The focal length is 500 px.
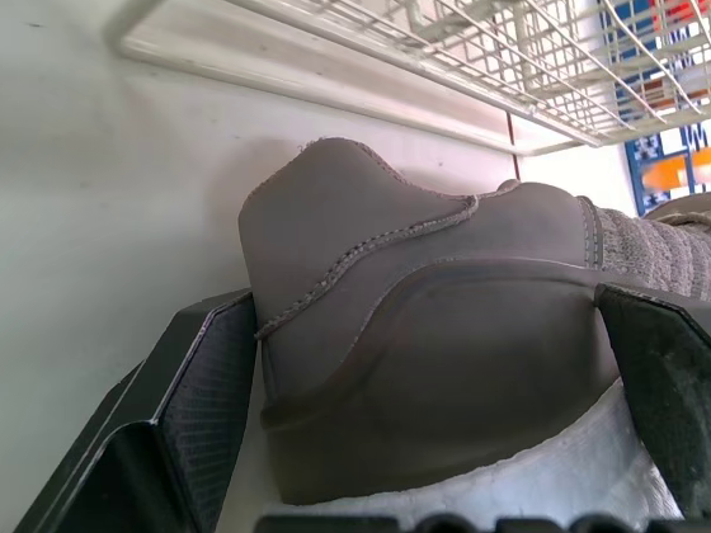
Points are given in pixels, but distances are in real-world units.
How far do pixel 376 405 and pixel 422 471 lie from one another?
1.3 centimetres

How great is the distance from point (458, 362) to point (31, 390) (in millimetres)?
72

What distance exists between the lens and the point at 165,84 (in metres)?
0.110

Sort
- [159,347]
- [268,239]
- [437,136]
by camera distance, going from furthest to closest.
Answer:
1. [437,136]
2. [268,239]
3. [159,347]

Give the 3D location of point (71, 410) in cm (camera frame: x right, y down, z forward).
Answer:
(-5.0, 2.5, 8.6)

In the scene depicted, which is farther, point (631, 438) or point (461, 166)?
point (461, 166)

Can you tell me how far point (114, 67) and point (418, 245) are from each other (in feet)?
0.234

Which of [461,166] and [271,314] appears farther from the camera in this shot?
[461,166]

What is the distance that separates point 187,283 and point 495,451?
0.227ft

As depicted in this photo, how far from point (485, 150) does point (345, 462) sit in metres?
0.185

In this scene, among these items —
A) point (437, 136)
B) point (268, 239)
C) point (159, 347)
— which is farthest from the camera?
point (437, 136)

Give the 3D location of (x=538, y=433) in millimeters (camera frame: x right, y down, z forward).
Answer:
(33, 30, 87)

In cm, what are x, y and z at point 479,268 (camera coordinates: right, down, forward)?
(2.3, 0.0, 9.2)

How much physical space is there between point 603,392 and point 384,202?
0.057 metres

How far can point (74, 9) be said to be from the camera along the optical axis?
98 mm

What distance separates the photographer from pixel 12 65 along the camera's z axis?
89 mm

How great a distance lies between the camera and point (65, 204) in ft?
0.302

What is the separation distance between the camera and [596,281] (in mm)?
103

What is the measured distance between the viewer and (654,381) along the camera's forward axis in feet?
0.262

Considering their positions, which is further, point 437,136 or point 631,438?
point 437,136

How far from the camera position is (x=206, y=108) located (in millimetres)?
116

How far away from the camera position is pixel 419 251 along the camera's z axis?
94 millimetres

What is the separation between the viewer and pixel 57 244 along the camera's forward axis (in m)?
0.090
